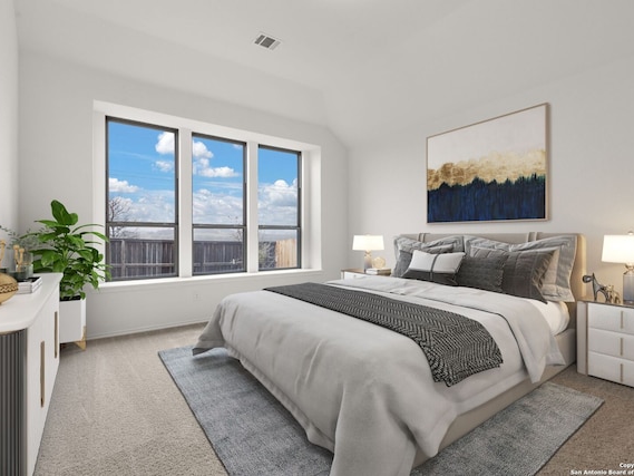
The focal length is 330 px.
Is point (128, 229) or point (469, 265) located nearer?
point (469, 265)

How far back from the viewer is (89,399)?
87.4 inches

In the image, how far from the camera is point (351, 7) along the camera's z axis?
116 inches

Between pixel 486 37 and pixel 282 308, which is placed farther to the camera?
pixel 486 37

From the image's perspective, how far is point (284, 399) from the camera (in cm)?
197

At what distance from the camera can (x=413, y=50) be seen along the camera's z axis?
353 cm

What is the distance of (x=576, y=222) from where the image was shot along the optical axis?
3.09 meters

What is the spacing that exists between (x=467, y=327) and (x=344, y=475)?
1003 mm

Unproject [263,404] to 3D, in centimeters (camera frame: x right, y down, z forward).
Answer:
(-35, 109, 216)

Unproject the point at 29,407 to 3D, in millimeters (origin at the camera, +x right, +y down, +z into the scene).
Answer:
(-1110, 653, 1252)

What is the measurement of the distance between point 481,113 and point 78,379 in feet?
15.1

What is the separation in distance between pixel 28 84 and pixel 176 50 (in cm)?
144

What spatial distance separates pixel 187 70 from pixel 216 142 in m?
1.14

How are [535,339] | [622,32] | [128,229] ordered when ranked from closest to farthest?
[535,339] → [622,32] → [128,229]

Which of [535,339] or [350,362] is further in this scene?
[535,339]

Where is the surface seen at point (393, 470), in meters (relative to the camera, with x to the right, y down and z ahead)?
(0.31, 0.95, 1.36)

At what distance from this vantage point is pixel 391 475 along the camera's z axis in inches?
53.2

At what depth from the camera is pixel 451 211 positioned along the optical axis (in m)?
4.01

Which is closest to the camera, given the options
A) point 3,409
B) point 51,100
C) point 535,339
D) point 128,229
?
point 3,409

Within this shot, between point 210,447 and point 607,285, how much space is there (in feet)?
10.8

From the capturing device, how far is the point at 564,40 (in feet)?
9.42

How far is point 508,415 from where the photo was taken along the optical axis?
2.04 meters

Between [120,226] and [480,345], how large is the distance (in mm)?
4093
